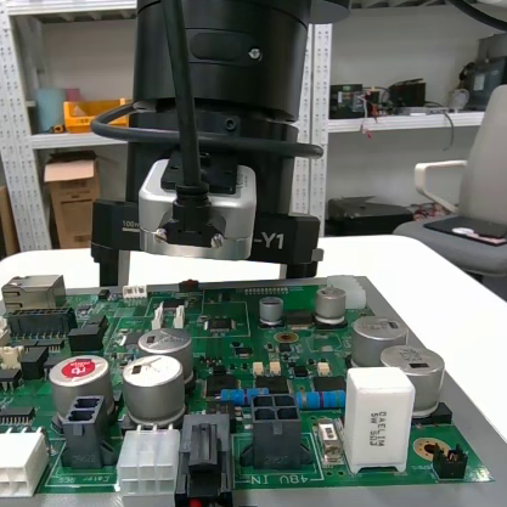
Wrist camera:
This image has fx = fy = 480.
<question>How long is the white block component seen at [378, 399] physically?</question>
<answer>Approx. 0.025 meters.</answer>
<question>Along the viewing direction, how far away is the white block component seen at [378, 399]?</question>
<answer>Approx. 0.114 meters.</answer>
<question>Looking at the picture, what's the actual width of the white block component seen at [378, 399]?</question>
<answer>Approx. 0.016 meters.</answer>
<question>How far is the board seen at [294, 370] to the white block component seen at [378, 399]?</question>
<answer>Approx. 0.061 meters.</answer>
